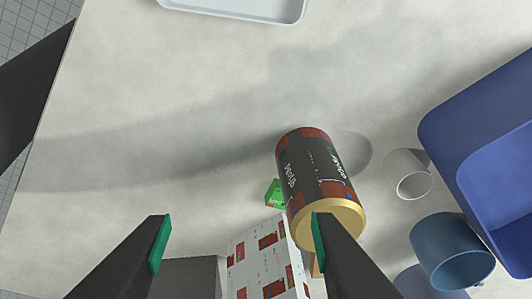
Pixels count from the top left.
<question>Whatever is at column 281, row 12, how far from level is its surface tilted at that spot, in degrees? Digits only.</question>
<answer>0</answer>
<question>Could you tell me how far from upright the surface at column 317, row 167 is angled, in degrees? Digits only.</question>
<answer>0</answer>
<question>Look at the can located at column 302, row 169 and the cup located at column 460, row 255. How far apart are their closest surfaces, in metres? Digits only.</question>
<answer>0.180</answer>
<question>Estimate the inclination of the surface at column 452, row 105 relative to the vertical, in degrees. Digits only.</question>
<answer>0</answer>
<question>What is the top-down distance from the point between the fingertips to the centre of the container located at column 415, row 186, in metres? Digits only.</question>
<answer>0.228</answer>
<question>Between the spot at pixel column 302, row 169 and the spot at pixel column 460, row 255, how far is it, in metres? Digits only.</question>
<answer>0.327</answer>
